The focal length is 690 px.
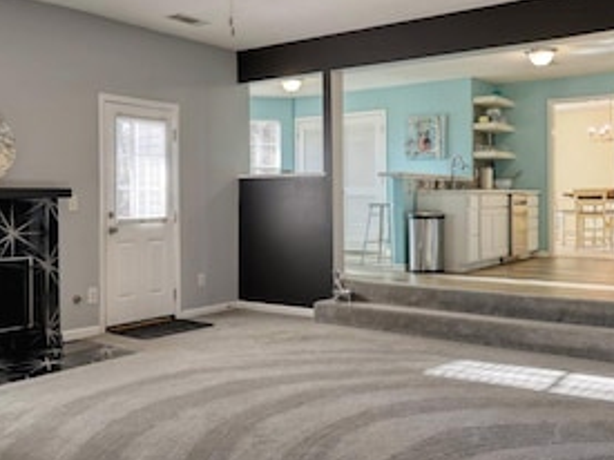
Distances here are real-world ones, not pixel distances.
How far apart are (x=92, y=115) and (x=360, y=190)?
4.99 m

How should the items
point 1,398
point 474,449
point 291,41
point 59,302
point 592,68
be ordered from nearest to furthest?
point 474,449
point 1,398
point 59,302
point 291,41
point 592,68

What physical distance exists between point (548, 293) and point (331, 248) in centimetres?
195

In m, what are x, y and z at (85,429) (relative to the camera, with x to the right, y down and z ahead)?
(-1.09, 0.98, 3.38)

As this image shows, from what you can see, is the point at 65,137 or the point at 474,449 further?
the point at 65,137

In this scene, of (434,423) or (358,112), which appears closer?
(434,423)

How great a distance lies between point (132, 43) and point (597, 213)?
7.32 m

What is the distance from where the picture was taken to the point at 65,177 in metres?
5.52

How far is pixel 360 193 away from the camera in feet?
32.6

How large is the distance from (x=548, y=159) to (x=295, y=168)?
12.0 ft

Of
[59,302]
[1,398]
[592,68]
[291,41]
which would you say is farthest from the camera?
[592,68]

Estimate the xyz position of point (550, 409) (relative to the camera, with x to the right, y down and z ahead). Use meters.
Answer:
(1.29, 0.95, 3.75)

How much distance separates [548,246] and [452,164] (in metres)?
2.05

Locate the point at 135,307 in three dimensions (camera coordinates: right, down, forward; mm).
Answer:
(-1546, 679, 6127)

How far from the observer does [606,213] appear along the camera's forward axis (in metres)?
10.2

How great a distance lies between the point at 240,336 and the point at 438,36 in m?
3.02

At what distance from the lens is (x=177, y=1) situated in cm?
528

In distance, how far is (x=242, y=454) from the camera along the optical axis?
309 centimetres

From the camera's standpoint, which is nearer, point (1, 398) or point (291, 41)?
point (1, 398)

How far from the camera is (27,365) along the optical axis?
15.4ft

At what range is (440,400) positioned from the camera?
3888 millimetres

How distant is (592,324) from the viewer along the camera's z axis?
5.32 m

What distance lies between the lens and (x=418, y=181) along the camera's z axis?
27.1 ft
